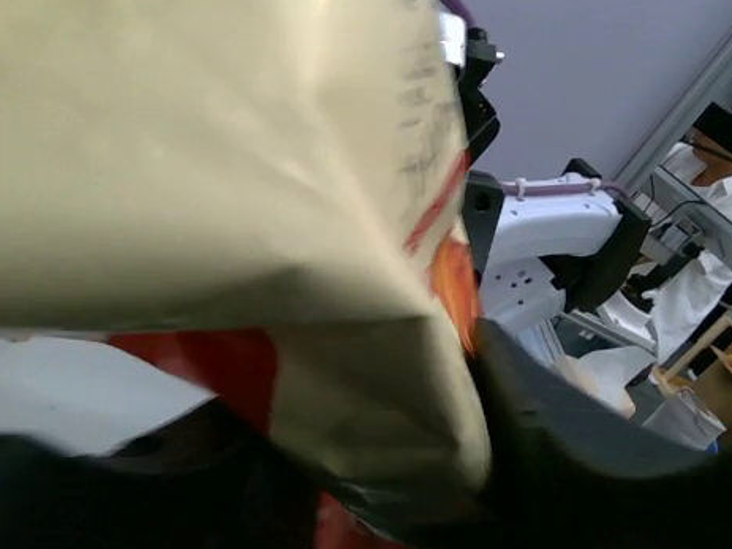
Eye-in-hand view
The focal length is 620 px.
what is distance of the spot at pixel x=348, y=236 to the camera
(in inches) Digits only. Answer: 2.5
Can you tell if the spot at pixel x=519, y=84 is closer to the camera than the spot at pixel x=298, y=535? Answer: no
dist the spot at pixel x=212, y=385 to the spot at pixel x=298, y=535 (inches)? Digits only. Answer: 1.4
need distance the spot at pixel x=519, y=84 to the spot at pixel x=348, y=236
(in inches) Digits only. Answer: 29.2
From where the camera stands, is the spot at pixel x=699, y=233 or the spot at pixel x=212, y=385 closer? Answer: spot at pixel x=212, y=385
